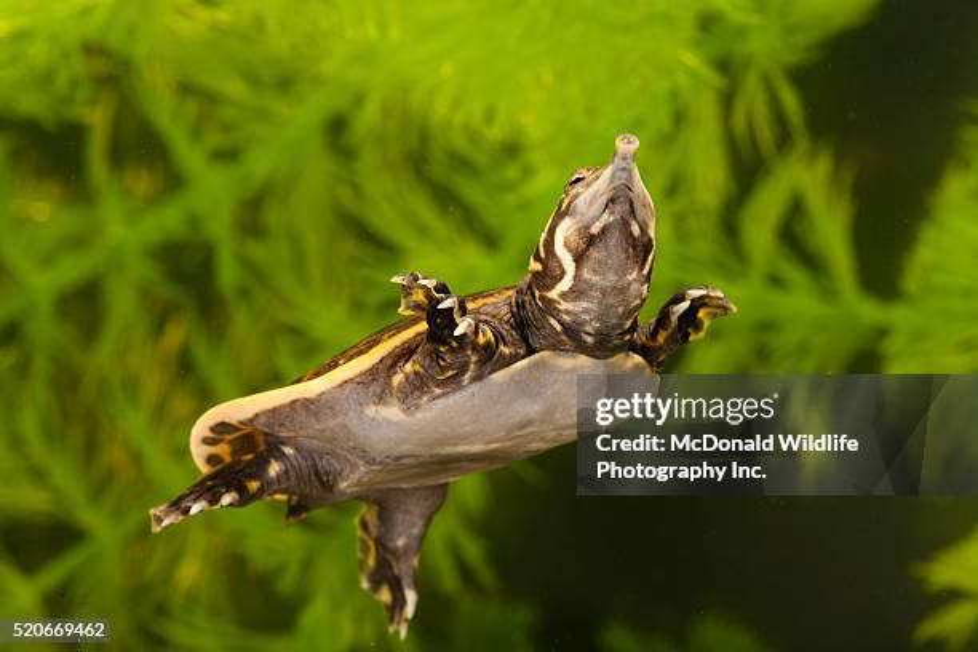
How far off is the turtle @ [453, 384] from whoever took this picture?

9.4 cm or so.

